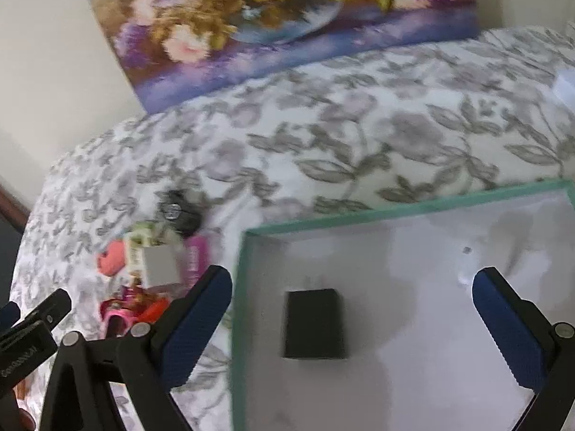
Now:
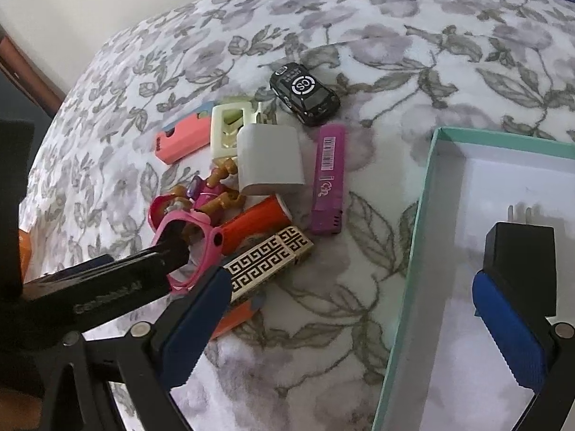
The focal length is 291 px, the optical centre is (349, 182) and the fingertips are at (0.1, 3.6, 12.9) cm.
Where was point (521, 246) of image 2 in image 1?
[306, 309]
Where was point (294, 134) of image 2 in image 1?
[170, 250]
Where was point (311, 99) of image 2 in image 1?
[178, 221]
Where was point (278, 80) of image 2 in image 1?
[161, 208]
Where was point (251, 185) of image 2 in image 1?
[150, 288]
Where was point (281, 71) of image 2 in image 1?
[163, 200]
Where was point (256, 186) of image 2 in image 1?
[153, 288]
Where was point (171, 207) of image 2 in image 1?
[110, 307]
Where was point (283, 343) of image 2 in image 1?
[189, 388]
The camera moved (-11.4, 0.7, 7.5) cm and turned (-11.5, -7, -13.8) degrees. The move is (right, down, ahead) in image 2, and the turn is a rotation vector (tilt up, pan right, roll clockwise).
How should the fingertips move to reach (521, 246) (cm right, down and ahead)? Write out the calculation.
Match in image 1: (306, 309)
Lens distortion: too large to triangulate
Estimated depth ~ 13.2 cm
Right of the camera ~ 9.1 cm
Down from the camera ~ 3.4 cm
From the fingertips = (right, down, depth) - fingertips = (9.1, 3.4, 13.2) - (0.1, 3.6, 12.9) = (9.0, -0.2, 0.3) cm
If I closed now, would that point be between the fingertips? no
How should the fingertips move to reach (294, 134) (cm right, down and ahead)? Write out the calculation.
Match in image 1: (170, 250)
Lens distortion: too large to triangulate
Estimated depth ~ 19.4 cm
Right of the camera = (x - centre x) * depth / focal length = (294 - 349) * 19.4 / 291 = -3.7 cm
Down from the camera = (y - centre y) * depth / focal length = (134 - 182) * 19.4 / 291 = -3.2 cm
From the fingertips = (right, down, depth) - fingertips = (-3.7, -3.2, 19.4) - (0.1, 3.6, 12.9) = (-3.8, -6.8, 6.5) cm
If I closed now, would that point be between the fingertips? no
